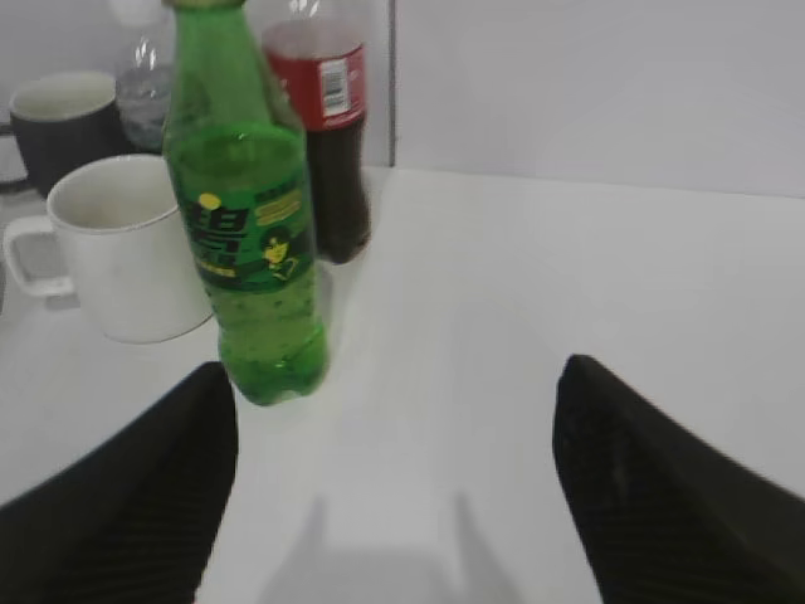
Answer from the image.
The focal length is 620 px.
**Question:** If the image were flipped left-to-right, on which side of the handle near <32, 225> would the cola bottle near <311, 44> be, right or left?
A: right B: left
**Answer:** B: left

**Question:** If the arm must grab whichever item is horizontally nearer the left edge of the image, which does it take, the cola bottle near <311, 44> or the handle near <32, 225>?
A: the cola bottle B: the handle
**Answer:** B: the handle

